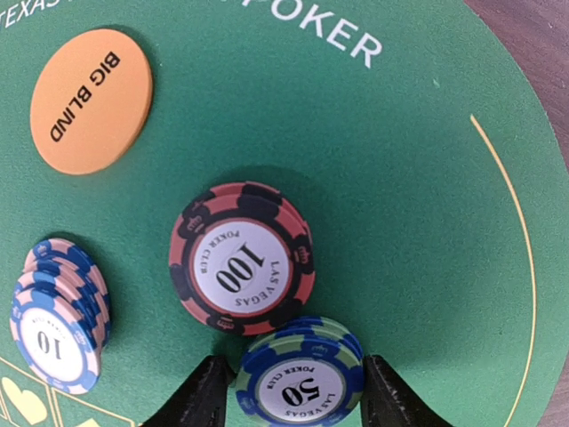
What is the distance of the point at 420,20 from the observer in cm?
8.4

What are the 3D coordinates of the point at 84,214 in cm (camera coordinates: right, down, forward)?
(-6.8, 0.1, 8.4)

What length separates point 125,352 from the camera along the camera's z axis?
3.54 inches

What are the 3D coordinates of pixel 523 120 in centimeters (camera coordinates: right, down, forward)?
(9.2, -3.6, 9.0)

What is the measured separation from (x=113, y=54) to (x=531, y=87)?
6.14 inches

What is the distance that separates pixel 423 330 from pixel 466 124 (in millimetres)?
74

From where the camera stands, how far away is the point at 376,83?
8.5 centimetres

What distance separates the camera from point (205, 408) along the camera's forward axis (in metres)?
0.068

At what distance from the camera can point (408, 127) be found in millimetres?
87

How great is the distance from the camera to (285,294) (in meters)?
0.080

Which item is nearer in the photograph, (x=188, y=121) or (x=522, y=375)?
(x=188, y=121)

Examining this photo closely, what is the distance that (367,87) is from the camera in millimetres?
85

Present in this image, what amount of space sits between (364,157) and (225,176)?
0.041 m

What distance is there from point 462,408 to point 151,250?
147 millimetres

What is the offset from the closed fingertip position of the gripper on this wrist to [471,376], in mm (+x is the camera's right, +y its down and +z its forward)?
(77, 17, 8)

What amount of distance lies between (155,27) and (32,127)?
5.5 cm

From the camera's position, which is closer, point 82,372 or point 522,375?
point 82,372

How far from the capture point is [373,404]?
0.251 ft

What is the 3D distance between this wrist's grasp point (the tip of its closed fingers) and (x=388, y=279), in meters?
0.045

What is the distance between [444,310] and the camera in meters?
0.095

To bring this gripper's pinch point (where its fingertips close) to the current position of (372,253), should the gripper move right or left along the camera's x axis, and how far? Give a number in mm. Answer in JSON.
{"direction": "right", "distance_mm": 24}

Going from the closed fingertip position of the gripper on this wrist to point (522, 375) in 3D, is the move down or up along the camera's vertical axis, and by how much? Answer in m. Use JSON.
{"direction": "down", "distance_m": 0.028}

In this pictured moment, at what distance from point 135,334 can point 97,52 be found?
9.6cm

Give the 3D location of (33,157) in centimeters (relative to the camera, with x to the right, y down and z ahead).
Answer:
(-9.2, -2.0, 8.0)

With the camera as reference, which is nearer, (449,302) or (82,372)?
(82,372)
